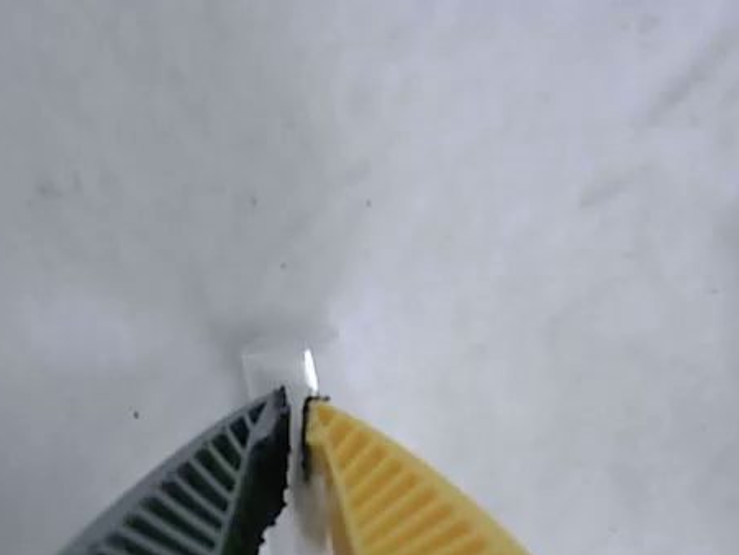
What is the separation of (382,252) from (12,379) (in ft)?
0.23

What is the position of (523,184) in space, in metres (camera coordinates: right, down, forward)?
(0.027, -0.016, 0.130)

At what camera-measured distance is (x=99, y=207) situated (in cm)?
12.6

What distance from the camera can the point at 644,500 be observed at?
0.14 meters

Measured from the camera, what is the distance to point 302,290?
131 millimetres

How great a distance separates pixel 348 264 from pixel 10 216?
0.192ft

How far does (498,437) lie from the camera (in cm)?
14.0

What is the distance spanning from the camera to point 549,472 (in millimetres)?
142

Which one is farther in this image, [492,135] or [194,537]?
[492,135]

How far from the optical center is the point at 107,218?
4.99 inches

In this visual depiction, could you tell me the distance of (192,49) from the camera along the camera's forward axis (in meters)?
0.12

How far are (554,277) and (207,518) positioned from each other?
2.88 inches

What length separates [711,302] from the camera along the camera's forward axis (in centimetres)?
13.7

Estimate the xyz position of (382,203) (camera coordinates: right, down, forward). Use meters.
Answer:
(0.002, -0.013, 0.129)

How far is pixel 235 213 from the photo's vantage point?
0.13 metres

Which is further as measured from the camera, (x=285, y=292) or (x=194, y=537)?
(x=285, y=292)

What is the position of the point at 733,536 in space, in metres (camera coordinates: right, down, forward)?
(0.072, 0.051, 0.148)

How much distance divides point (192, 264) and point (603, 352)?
0.251 ft

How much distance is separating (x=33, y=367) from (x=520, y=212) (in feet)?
0.30

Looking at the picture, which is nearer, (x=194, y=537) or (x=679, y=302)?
(x=194, y=537)

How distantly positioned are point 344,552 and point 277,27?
0.08 m
